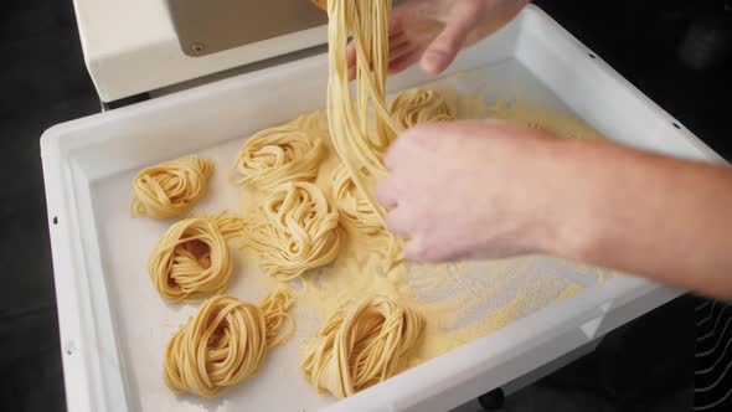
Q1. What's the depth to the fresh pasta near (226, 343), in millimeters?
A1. 578

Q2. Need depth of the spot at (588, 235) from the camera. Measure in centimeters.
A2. 36.6

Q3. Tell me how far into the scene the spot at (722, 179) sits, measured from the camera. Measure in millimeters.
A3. 354

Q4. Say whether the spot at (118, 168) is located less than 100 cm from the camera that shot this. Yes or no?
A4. Yes.

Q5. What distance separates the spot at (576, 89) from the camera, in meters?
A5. 0.749

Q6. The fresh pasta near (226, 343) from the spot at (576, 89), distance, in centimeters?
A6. 42.6

